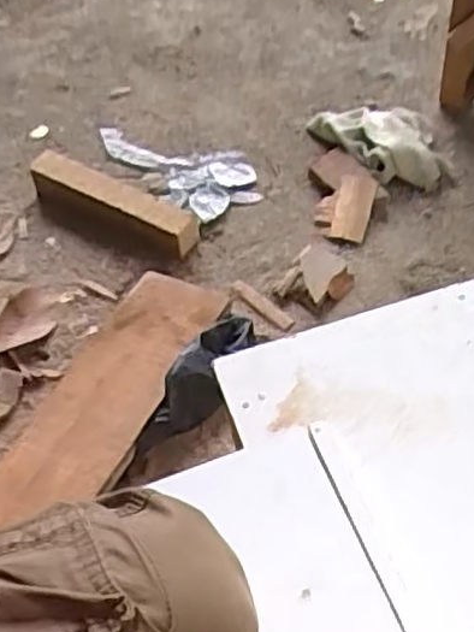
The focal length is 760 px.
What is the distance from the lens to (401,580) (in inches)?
18.33

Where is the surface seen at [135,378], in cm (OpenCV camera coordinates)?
(-11.3, 7.6, 89.4)

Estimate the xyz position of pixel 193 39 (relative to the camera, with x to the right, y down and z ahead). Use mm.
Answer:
(-58, -422, 1339)

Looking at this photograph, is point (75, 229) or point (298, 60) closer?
point (75, 229)

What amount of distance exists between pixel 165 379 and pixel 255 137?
1.558 feet

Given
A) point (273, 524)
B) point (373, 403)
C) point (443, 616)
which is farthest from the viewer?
point (373, 403)

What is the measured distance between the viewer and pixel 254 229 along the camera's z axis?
1084mm

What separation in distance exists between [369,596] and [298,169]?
0.788 m

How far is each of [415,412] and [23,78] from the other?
98.5 centimetres

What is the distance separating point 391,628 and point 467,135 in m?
0.924

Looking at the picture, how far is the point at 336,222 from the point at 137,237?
0.860 ft

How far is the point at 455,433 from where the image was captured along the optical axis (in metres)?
0.533

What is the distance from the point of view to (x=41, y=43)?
4.518 ft

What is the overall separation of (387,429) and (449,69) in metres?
0.780

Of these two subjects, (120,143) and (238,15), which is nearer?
(120,143)

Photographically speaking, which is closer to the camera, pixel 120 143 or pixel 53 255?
pixel 53 255

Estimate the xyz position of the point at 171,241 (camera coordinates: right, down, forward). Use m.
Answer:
(-0.079, -0.088, 1.039)

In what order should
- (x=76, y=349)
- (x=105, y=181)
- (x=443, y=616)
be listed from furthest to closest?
(x=105, y=181) → (x=76, y=349) → (x=443, y=616)

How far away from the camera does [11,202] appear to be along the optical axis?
1.138 meters

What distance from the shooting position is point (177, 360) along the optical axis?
876 millimetres

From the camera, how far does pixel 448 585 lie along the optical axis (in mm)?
462

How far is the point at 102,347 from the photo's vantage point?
0.966 meters

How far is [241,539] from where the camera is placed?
0.483m
